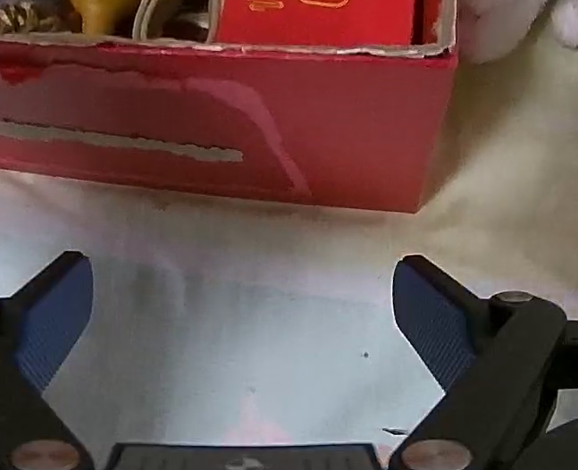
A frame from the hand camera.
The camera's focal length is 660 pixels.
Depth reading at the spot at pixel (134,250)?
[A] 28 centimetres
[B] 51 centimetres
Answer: A
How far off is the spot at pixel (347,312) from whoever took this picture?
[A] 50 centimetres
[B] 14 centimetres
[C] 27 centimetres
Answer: C
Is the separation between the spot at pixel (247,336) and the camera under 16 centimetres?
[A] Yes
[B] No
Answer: B
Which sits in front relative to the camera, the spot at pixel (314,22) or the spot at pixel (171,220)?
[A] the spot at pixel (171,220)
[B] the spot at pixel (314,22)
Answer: B
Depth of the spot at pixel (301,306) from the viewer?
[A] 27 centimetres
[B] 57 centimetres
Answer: A
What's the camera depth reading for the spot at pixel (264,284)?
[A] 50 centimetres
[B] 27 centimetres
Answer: B
